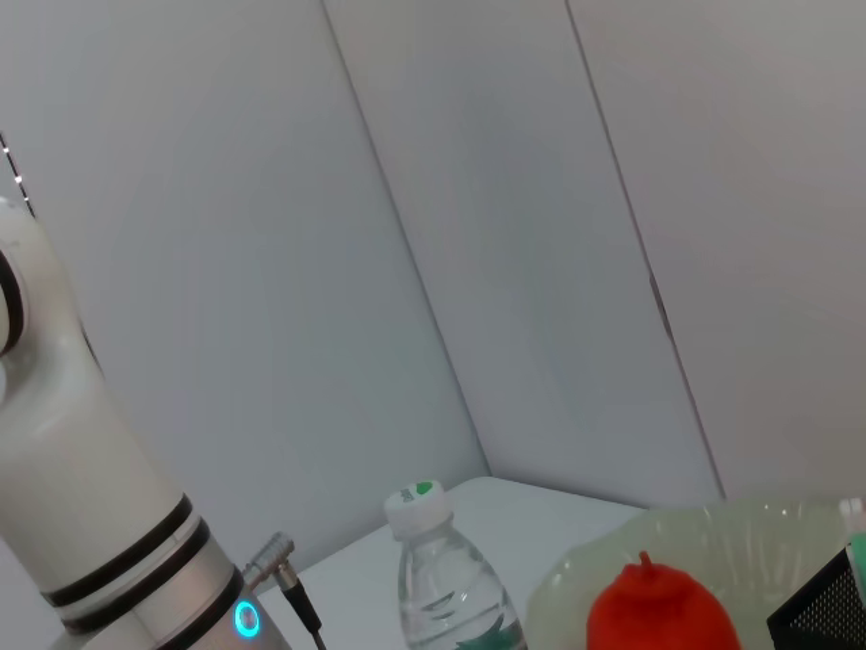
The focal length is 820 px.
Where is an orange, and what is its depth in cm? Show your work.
Pixel: (663, 614)
Opposite edges: (594, 600), (717, 600)
Apparent span = 717 - 594 = 123 px
Real span ≈ 7.0 cm
Depth = focal length * real span / apparent span = 820 * 7.0 / 123 = 46.7 cm
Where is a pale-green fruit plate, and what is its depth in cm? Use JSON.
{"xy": [771, 532], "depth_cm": 55.3}
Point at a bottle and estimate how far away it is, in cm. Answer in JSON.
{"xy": [440, 584], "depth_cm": 41.2}
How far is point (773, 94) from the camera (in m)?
0.482
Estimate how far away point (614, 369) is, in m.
0.710
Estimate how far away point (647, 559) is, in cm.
48.4
